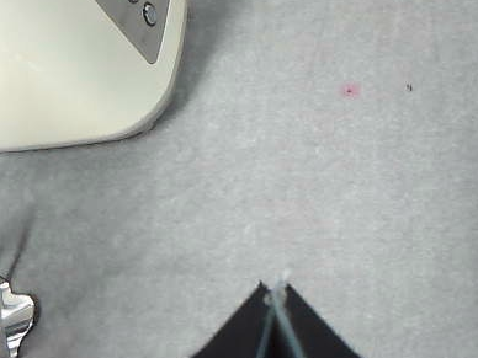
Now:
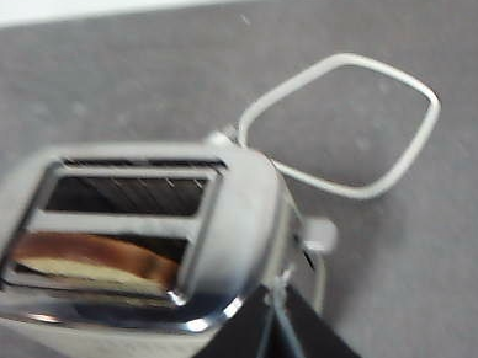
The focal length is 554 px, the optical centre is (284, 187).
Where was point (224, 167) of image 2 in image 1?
out of view
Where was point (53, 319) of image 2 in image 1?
out of view
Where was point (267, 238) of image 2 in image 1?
out of view
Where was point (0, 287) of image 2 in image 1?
out of view
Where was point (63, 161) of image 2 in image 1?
out of view
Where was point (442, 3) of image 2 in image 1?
out of view
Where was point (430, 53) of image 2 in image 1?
out of view
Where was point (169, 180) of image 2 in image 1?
out of view
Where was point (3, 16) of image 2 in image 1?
out of view
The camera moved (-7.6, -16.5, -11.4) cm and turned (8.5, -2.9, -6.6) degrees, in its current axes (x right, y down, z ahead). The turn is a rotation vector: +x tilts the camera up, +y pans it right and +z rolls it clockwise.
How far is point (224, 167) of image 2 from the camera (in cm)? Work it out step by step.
Same point in image 1: out of view, so can't triangulate
Depth by eye ~ 41.3 cm
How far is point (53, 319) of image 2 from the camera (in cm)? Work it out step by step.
Same point in image 1: out of view, so can't triangulate
Depth by eye ~ 38.1 cm
